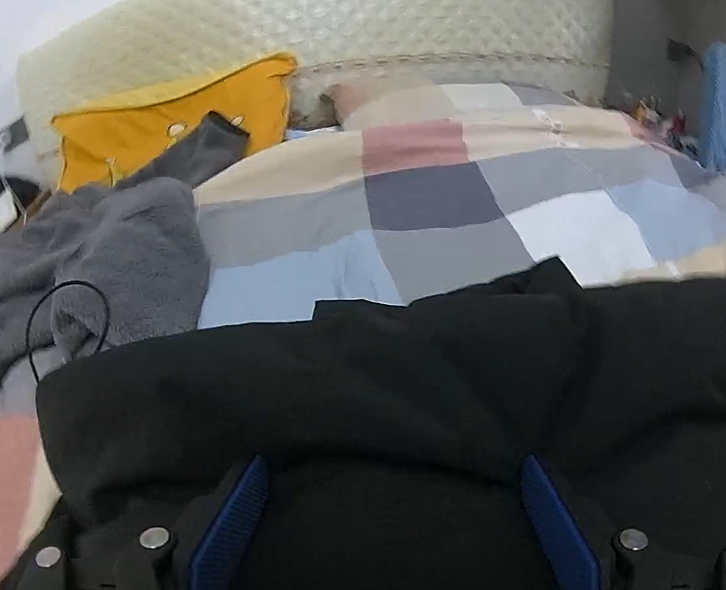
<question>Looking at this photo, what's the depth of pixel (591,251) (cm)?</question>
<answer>Approximately 43.9 cm</answer>
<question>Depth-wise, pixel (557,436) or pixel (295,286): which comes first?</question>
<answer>Pixel (557,436)</answer>
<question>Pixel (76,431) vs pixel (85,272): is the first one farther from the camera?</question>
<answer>No</answer>
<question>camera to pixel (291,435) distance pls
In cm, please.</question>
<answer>Approximately 10.5 cm</answer>
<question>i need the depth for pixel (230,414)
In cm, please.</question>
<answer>Approximately 10.7 cm</answer>
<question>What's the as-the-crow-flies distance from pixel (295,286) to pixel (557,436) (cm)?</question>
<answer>Approximately 36.6 cm</answer>
